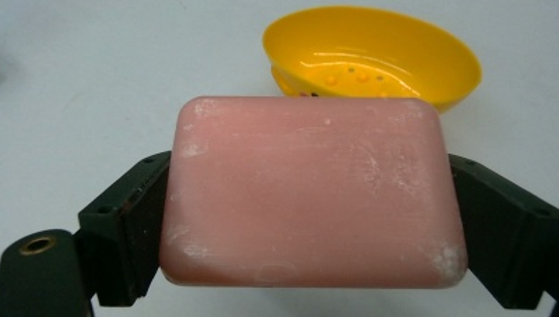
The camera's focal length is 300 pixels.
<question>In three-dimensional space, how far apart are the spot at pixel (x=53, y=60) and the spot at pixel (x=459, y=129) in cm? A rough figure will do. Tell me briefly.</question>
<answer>They're about 38 cm apart.</answer>
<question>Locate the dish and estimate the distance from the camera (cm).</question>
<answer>(x=373, y=55), 20 cm</answer>
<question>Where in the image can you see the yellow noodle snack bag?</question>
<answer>I can't see the yellow noodle snack bag here.</answer>
